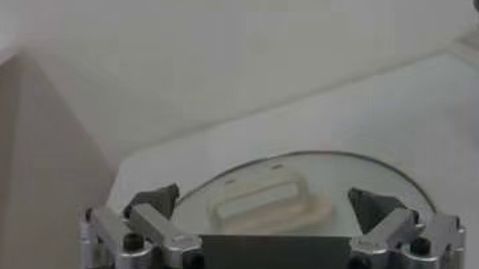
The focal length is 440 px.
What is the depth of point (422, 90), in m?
0.547
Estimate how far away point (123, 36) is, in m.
0.582
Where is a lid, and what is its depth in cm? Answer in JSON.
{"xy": [279, 195], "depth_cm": 35.2}
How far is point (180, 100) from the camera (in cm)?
62.0
